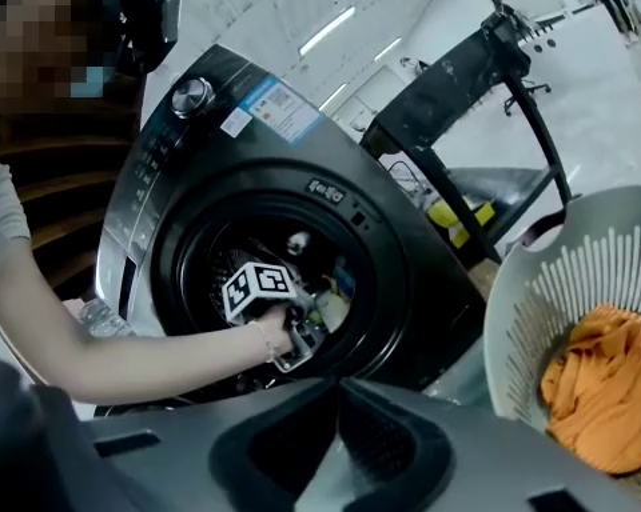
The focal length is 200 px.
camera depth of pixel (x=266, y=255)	30.4 in
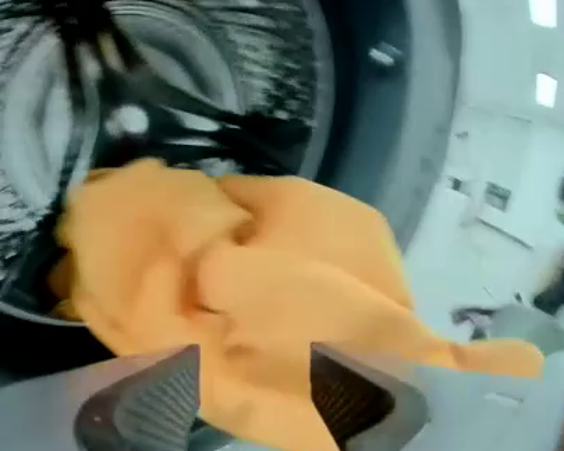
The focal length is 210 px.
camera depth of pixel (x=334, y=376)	3.6 in
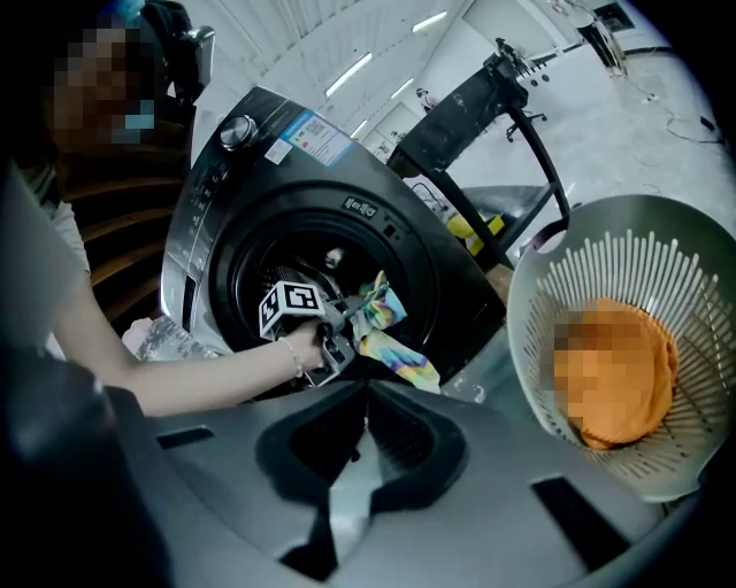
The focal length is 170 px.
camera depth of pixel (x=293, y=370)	8.7 in
